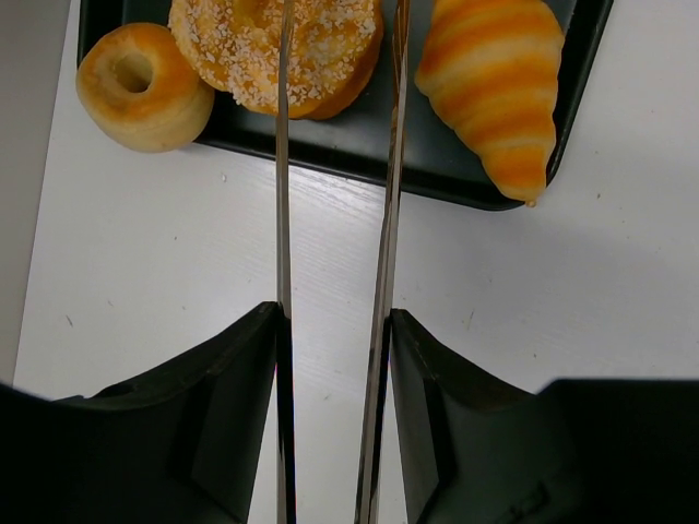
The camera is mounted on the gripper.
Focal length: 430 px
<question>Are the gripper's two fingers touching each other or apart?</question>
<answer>Apart</answer>
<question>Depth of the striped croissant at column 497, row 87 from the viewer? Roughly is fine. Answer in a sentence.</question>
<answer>The camera is separated from the striped croissant at column 497, row 87 by 9 inches.</answer>
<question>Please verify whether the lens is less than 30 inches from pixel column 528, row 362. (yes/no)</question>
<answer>yes</answer>
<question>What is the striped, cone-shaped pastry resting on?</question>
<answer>A dark tray</answer>
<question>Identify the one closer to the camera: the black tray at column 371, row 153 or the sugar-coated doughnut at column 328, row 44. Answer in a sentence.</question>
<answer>Of the black tray at column 371, row 153 and the sugar-coated doughnut at column 328, row 44, nearest the camera position is the sugar-coated doughnut.</answer>
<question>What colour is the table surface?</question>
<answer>White</answer>
